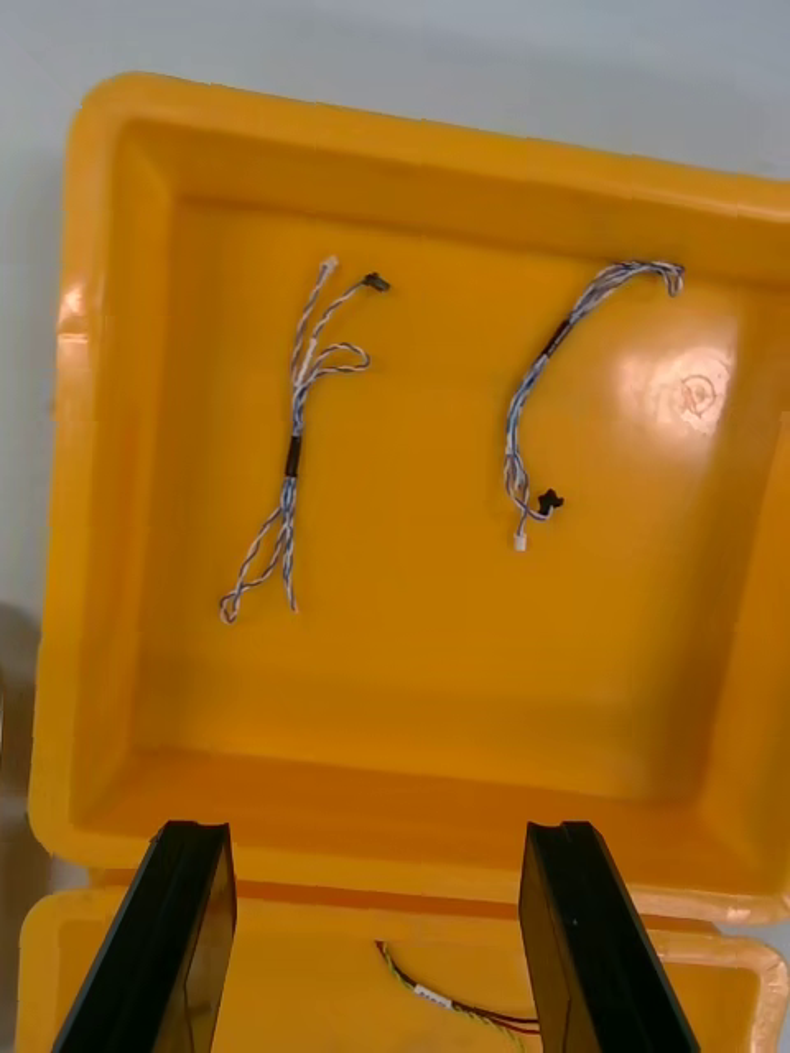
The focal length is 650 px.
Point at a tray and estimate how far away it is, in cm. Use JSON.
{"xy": [420, 696], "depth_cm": 32.8}
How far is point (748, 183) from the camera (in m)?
0.240
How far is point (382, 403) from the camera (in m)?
0.304
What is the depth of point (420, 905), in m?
0.279
